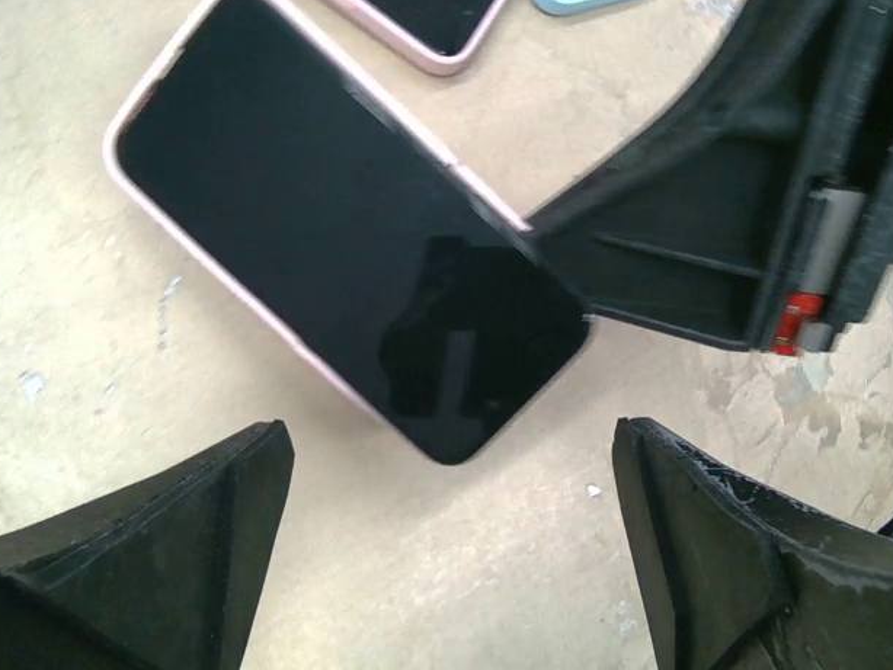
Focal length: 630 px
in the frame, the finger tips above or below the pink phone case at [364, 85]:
below
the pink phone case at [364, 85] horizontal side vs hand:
left
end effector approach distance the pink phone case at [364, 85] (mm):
92
